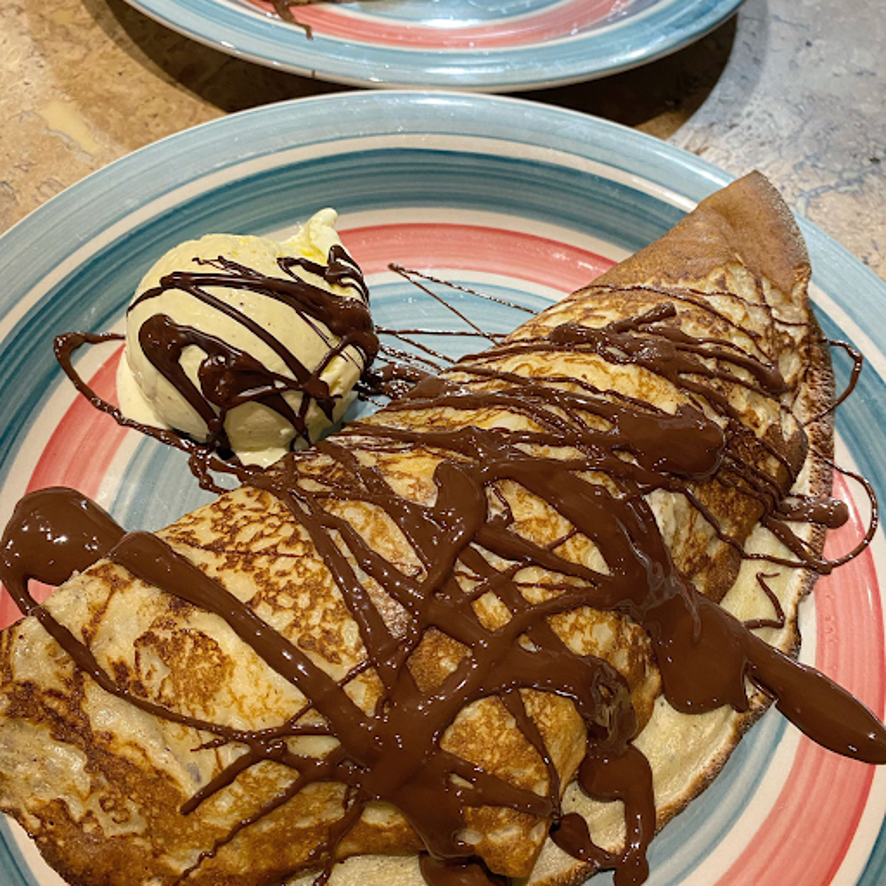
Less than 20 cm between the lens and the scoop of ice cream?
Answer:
No.
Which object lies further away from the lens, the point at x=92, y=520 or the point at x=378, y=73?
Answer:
The point at x=378, y=73.
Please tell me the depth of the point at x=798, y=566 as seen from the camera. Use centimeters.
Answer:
Around 25.6 cm.
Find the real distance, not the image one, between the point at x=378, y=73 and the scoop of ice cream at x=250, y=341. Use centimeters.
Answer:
Around 10.5 cm.
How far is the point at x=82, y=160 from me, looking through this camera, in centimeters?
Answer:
Around 32.5 cm.
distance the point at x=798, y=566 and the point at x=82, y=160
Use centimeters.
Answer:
Around 22.9 cm.
